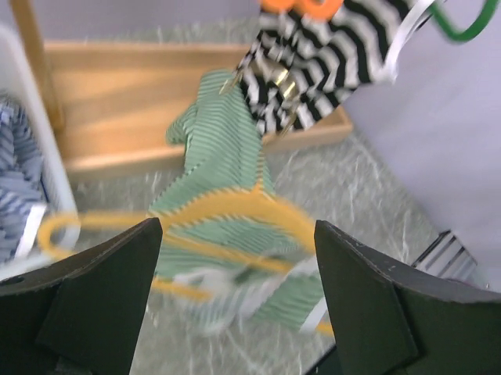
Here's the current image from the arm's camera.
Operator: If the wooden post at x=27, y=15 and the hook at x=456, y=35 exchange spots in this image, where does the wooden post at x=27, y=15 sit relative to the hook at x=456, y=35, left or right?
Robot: right
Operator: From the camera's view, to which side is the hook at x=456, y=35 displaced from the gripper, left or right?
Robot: right
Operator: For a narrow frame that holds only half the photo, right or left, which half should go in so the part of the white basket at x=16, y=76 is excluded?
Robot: right
